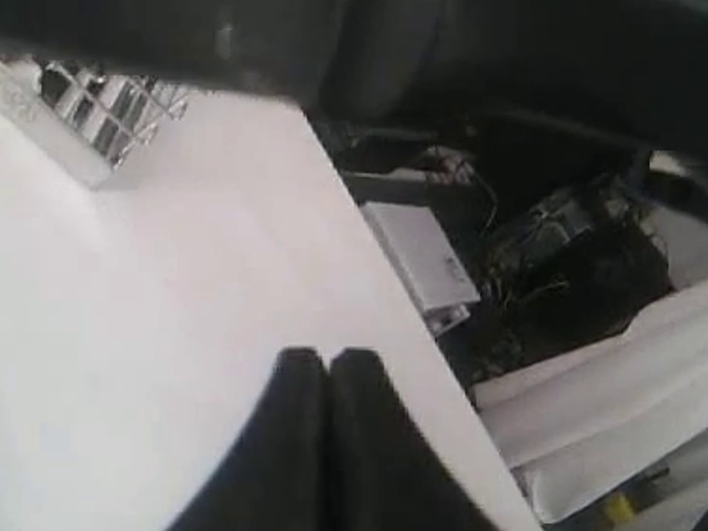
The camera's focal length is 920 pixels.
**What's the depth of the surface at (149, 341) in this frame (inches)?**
14.0

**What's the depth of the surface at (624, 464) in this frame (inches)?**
79.8

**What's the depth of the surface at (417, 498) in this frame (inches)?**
3.3

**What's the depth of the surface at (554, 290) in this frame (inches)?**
134.3

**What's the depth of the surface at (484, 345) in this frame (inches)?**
109.6

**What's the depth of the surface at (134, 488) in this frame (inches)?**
12.2

